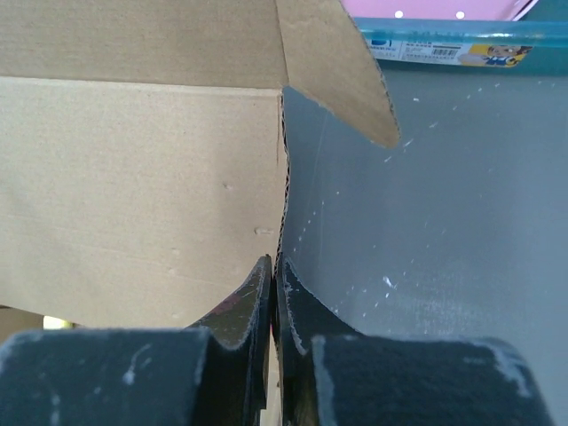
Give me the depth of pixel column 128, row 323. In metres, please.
0.234 metres
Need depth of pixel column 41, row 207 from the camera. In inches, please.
7.9 inches
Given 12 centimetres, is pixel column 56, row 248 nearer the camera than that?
no
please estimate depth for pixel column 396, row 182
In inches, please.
11.8 inches
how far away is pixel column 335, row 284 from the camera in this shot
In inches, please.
11.6 inches
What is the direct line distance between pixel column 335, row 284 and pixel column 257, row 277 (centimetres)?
18.9 centimetres
